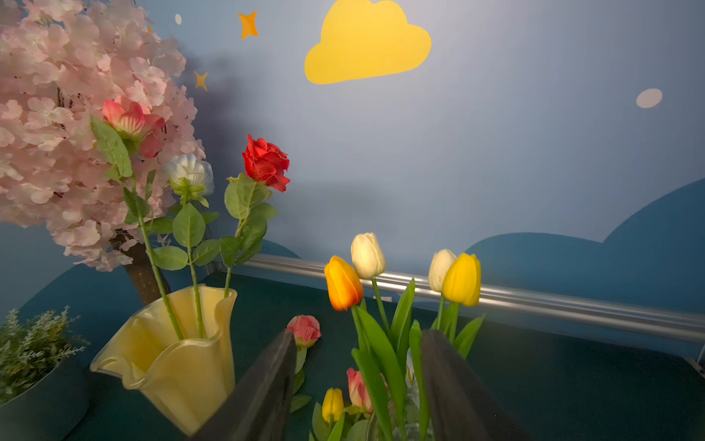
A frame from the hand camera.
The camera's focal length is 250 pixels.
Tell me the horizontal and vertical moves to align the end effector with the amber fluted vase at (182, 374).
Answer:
left by 8.0 inches and down by 8.1 inches
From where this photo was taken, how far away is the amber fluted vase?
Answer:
approx. 11.5 inches
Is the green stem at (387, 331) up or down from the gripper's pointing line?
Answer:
down
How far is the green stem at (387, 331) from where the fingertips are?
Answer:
approx. 7.1 inches
